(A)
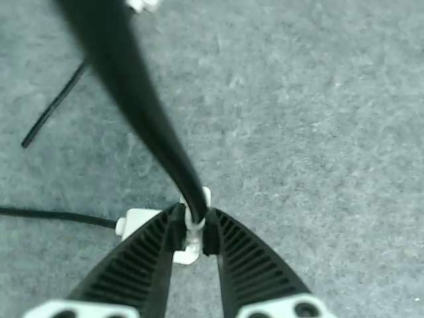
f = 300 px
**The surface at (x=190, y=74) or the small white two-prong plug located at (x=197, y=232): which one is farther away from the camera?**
The surface at (x=190, y=74).

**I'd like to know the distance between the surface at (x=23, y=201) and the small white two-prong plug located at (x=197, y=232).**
About 154 mm.

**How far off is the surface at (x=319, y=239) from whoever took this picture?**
About 196 mm.

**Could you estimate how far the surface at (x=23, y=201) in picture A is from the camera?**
About 211 mm.

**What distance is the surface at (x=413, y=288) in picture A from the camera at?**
About 188 mm.

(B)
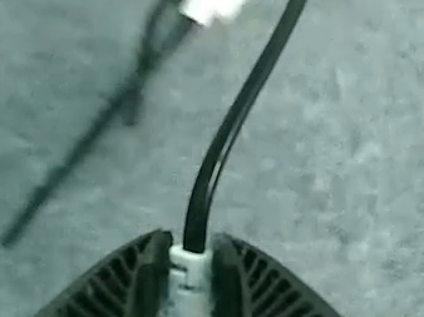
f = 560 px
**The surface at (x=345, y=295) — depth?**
About 235 mm.

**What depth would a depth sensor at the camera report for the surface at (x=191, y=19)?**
About 268 mm.

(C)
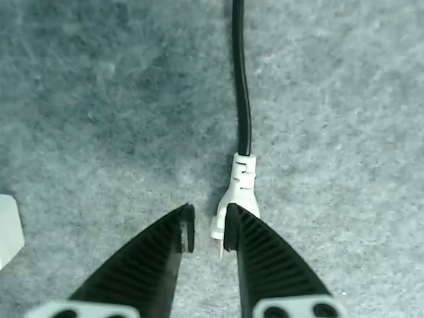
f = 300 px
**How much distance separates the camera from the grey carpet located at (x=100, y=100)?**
About 121 mm.

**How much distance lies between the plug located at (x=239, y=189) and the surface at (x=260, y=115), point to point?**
About 33 mm.

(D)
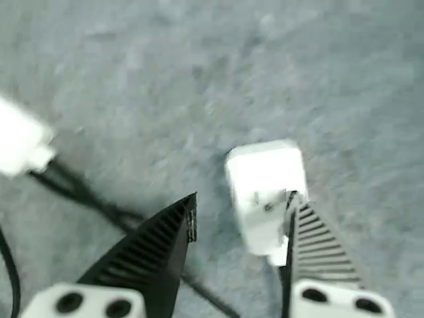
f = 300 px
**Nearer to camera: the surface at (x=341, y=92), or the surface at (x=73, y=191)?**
The surface at (x=341, y=92).

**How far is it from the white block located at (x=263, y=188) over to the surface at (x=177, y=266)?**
About 56 mm.

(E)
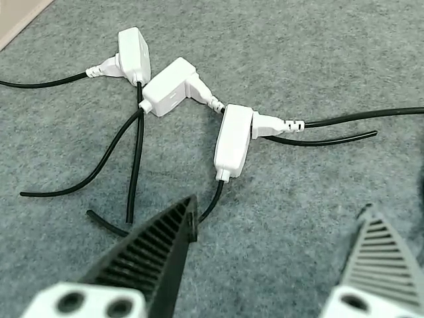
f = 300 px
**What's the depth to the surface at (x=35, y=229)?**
About 220 mm.

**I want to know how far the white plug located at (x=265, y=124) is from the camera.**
About 214 mm.

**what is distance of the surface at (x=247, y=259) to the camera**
About 193 mm.

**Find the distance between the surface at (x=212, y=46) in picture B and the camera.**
About 264 mm.

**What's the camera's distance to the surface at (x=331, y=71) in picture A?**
About 211 mm.

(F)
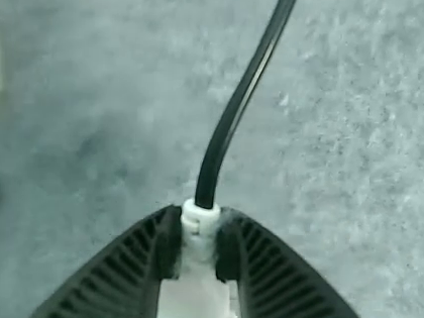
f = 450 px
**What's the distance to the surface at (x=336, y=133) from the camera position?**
About 205 mm.

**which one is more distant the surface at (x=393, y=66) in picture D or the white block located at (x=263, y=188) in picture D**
The white block located at (x=263, y=188) in picture D.

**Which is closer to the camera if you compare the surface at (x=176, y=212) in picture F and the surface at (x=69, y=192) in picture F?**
The surface at (x=176, y=212) in picture F.

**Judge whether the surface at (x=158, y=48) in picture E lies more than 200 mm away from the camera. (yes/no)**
Yes.

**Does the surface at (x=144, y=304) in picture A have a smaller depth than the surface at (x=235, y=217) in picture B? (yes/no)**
Yes.

